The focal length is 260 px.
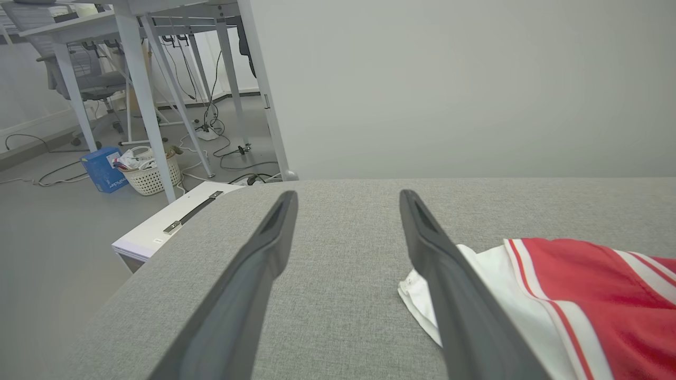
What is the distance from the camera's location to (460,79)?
502 mm

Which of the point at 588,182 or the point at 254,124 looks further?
the point at 254,124

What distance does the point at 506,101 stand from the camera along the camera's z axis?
503 millimetres

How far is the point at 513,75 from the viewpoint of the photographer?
1.567 feet

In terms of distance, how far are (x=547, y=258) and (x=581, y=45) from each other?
0.444 m

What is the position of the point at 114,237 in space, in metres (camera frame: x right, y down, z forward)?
(-0.871, 0.217, 0.979)

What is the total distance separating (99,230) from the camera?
3.386ft

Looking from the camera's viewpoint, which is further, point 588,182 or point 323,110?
point 323,110

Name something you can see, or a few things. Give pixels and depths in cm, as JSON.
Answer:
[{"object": "basket", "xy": [150, 174], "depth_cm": 116.7}, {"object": "blue box", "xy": [103, 169], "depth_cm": 123.4}]

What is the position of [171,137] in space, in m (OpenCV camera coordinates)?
(-1.298, -0.349, 1.996)

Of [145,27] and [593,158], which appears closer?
[593,158]

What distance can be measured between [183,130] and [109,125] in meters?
0.650

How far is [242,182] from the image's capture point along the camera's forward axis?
1149 millimetres

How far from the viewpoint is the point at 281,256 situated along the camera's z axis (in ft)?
0.269

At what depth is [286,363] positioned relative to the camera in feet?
0.611

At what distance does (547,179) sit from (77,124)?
10.945 feet

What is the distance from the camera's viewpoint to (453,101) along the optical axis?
0.527m

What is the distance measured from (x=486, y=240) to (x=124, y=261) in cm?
85.1
